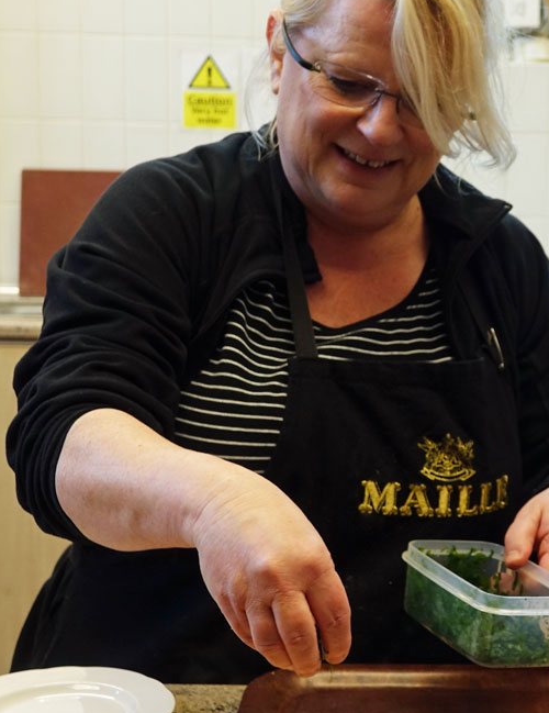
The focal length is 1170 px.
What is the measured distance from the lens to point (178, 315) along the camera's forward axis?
1.22 metres

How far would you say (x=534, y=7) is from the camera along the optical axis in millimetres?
2881

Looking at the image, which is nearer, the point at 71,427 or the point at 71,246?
the point at 71,427

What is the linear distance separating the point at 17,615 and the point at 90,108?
4.13 ft

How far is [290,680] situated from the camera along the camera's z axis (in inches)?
44.3

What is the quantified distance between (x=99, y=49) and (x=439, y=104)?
1.89 metres

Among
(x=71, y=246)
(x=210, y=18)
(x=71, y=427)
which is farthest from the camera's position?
(x=210, y=18)

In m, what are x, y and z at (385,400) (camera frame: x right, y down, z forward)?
(0.12, 0.05, 1.29)

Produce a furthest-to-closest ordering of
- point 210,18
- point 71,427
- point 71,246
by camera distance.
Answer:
point 210,18
point 71,246
point 71,427

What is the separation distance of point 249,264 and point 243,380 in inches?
5.0

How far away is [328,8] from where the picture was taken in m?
1.20

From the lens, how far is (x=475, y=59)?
1202 millimetres

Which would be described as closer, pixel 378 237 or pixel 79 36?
pixel 378 237

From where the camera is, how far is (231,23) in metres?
2.91

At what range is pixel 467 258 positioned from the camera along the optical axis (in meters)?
1.36

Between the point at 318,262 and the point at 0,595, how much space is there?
144cm

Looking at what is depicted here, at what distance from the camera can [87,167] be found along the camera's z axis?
2967 mm

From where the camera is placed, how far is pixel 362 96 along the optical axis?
1208 mm

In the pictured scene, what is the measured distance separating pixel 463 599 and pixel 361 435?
261 mm

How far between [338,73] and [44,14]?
1899mm

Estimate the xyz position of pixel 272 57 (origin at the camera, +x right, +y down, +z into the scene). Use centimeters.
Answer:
(0, -33, 132)

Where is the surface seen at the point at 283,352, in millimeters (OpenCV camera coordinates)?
(10, -5, 1290)

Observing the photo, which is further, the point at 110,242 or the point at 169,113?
the point at 169,113
